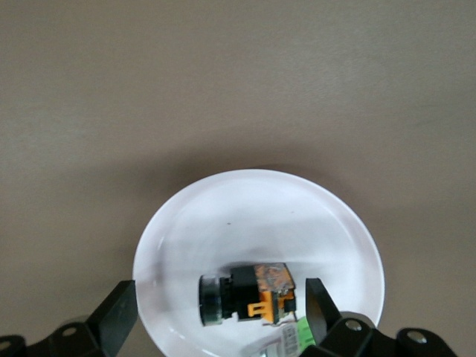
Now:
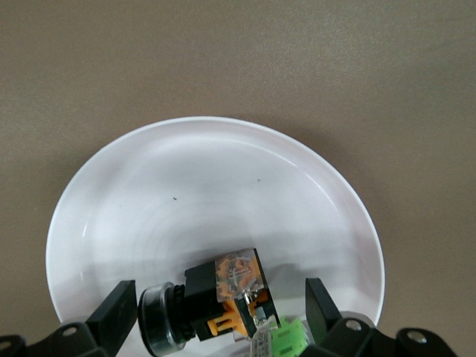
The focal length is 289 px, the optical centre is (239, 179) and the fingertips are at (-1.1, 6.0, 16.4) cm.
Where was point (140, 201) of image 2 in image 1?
[203, 223]
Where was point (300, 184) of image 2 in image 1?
[322, 215]
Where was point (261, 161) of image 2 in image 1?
[294, 198]
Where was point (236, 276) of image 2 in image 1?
[271, 278]
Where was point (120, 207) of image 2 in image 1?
[188, 227]
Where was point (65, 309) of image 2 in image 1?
[141, 290]
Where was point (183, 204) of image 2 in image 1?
[234, 227]
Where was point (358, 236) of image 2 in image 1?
[364, 253]
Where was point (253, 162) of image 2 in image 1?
[288, 199]
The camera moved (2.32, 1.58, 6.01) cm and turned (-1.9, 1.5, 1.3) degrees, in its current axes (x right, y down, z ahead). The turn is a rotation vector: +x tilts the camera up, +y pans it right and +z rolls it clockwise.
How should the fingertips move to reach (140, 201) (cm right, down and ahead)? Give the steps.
Match in image 1: (203, 223)
Lens distortion: small
Without the rotation = (203, 223) rotated by (1.9, -1.5, -1.3) degrees = (196, 214)
Parallax in x = 196 - 140 = 56 px
Pixels from centre = 196 - 239 = -43 px
Depth = (focal length × move right - pixels from centre × move ahead) / parallax = (289 × 2.32 - (-43) × 6.01) / 56 = (670.48 - (-258.43)) / 56 = 928.91 / 56 = 16.6 cm
Right of the camera = (x - centre x) × depth / focal length = (140 - 239) × 16.6 / 289 = -5.7 cm
Down from the camera = (y - centre y) × depth / focal length = (201 - 179) × 16.6 / 289 = 1.3 cm
From the fingertips = (right, down, depth) - fingertips = (-5.7, 1.3, 16.6) - (-1.1, 6.0, 16.4) = (-4.6, -4.7, 0.2) cm
Between the fingers? no
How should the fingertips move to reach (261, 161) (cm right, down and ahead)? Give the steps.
Match in image 1: (294, 198)
Lens distortion: small
Without the rotation = (294, 198) rotated by (1.9, -1.5, -1.3) degrees = (286, 187)
Parallax in y = 187 - 161 = 26 px
Pixels from centre = 187 - 179 = 8 px
Depth = (focal length × move down - pixels from centre × move ahead) / parallax = (289 × 1.58 - 8 × 6.01) / 26 = (456.62 - 48.08) / 26 = 408.54 / 26 = 15.7 cm
Right of the camera = (x - centre x) × depth / focal length = (261 - 239) × 15.7 / 289 = 1.2 cm
Down from the camera = (y - centre y) × depth / focal length = (161 - 179) × 15.7 / 289 = -1.0 cm
From the fingertips = (right, down, depth) - fingertips = (1.2, -1.0, 15.7) - (-1.1, 6.0, 16.4) = (2.3, -7.0, -0.7) cm
Between the fingers? no
